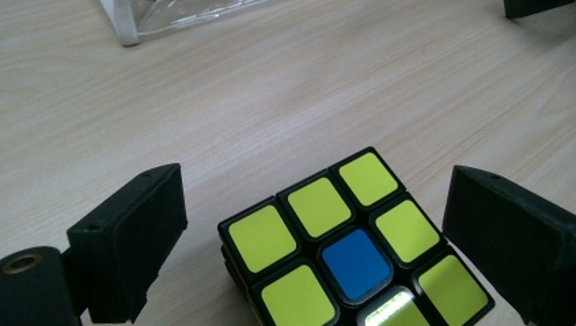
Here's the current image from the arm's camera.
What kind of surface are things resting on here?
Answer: A light wood-grain tabletop
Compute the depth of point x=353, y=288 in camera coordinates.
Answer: Somewhere near 78 mm.
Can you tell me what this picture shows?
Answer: A puzzle cube with yellow-green stickers around a blue center sits between two black gripper fingers on a light wood-grain surface.
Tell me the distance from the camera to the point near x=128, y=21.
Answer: The depth is 178 mm.
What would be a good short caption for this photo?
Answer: Puzzle cube between gripper fingers
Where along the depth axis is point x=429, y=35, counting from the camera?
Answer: Somewhere near 218 mm.
